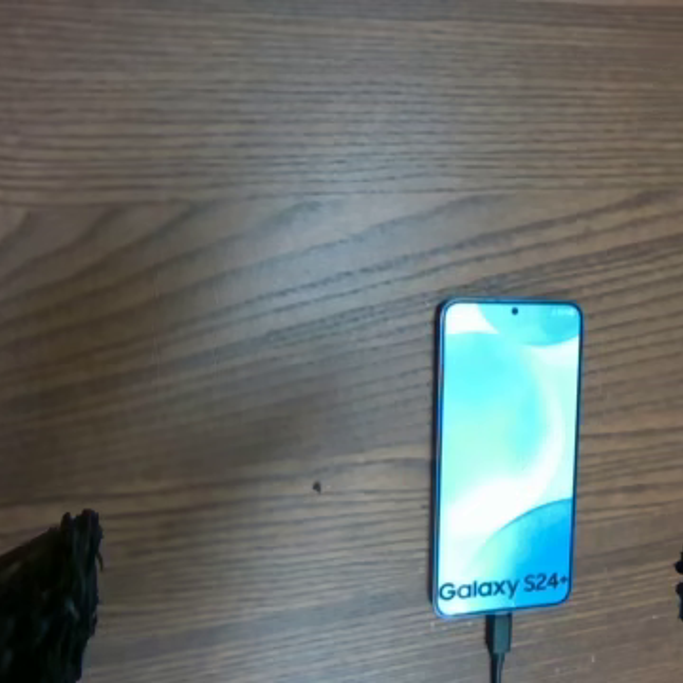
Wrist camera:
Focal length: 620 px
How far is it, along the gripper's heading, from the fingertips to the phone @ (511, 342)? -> 201 millimeters from the fingertips.
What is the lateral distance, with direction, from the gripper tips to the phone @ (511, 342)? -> Best guess: 57 millimeters to the right.
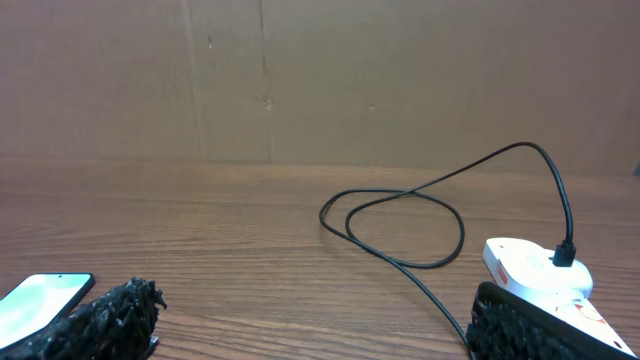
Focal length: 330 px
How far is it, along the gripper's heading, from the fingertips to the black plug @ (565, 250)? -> 156 millimeters from the fingertips.
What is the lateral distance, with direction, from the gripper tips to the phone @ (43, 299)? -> Best guess: 279 millimeters to the left.
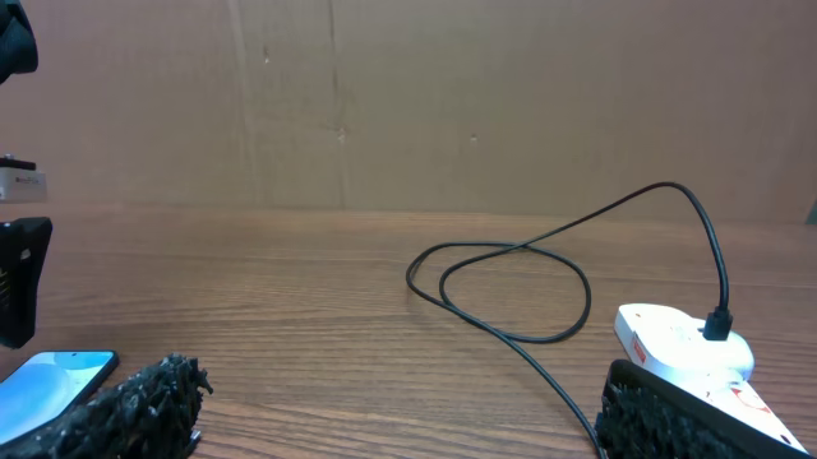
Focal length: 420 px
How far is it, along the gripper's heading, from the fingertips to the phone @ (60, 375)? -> 179 millimeters from the fingertips.
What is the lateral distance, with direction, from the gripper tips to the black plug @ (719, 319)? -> Best guess: 212 millimeters to the right.
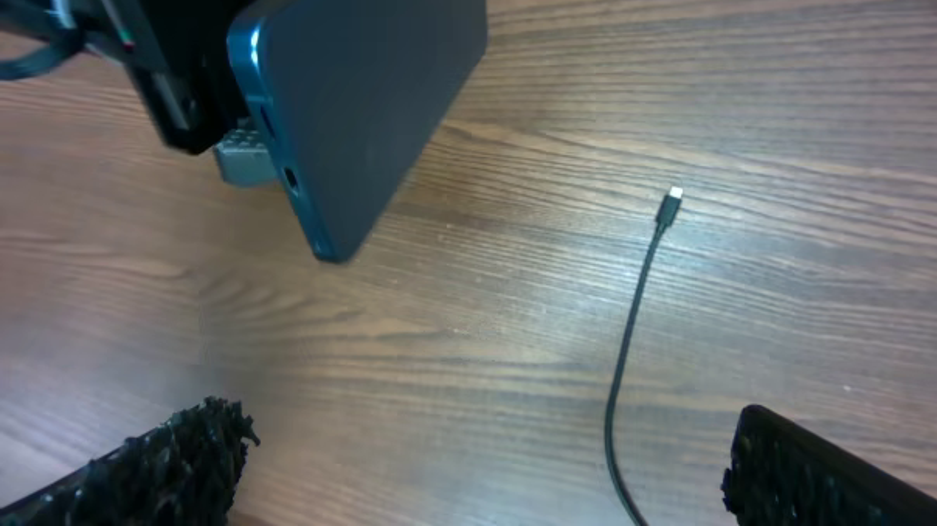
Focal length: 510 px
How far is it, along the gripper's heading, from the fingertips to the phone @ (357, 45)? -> 99 millimeters from the fingertips.
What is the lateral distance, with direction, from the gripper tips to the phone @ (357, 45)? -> Best guess: 43 millimeters to the left.
